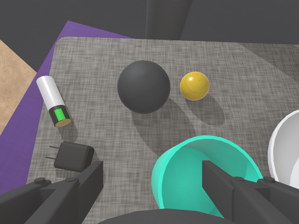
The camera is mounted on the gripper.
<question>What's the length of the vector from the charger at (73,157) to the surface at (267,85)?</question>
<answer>0.297 metres</answer>
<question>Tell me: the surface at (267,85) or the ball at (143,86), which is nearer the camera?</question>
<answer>the ball at (143,86)</answer>
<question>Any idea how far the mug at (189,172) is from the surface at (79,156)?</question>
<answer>0.134 metres</answer>
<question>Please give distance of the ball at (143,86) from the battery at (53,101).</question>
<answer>0.122 metres</answer>
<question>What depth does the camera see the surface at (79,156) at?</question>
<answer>0.182 metres</answer>
